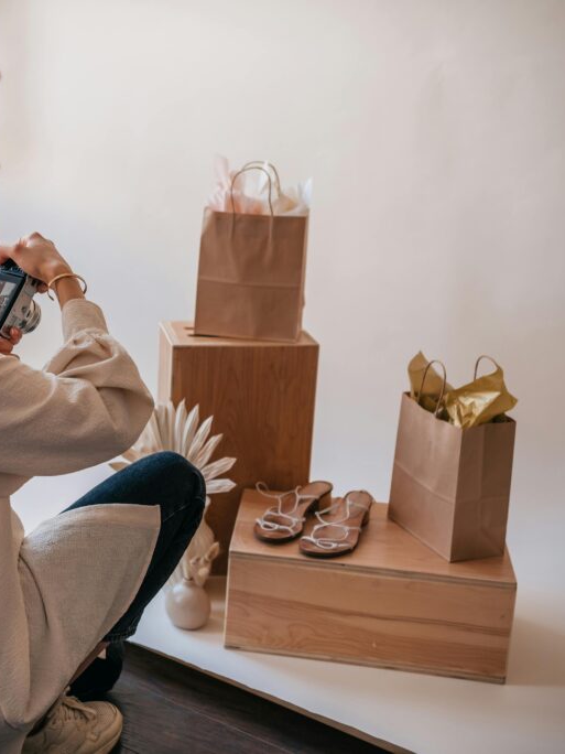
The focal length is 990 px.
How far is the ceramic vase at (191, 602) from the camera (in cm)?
199.7
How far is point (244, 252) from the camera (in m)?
2.031
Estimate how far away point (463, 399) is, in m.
1.843
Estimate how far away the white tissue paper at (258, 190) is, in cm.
199.6
